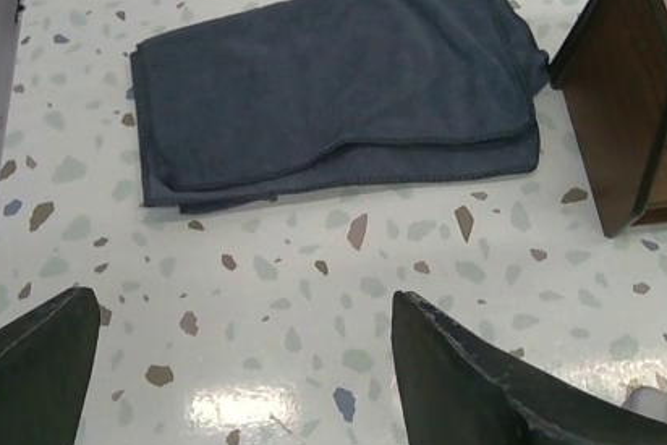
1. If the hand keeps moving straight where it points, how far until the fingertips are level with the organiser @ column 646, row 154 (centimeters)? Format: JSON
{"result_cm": 17.4}
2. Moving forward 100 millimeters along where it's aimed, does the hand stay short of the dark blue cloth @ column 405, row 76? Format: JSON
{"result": true}
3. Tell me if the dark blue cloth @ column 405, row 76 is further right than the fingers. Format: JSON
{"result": true}
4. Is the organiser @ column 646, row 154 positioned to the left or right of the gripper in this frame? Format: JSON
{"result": "right"}
